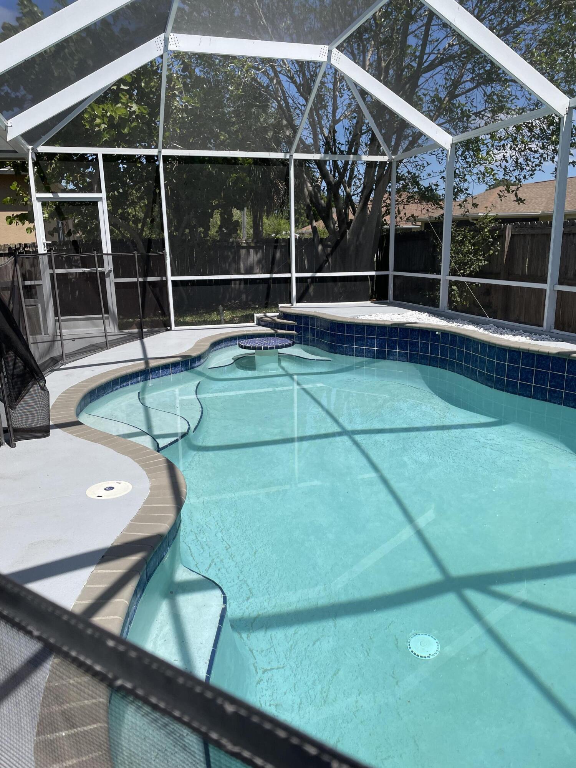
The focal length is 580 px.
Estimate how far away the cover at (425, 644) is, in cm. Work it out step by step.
Edge pixels: (406, 646), (440, 646)
Actual size ~ 20.7 cm
Size in pixels = 440 - 406 = 34 px
Depth = focal length * actual size / size in pixels = 580 * 20.7 / 34 = 353.1 cm
